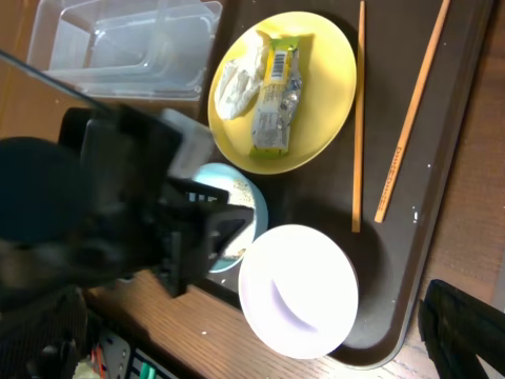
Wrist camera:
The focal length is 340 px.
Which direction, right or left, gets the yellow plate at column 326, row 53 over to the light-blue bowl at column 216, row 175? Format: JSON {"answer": "left"}
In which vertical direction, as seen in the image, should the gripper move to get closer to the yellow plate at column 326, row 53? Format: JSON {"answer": "up"}
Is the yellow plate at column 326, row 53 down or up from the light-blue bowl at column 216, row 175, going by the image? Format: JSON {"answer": "up"}
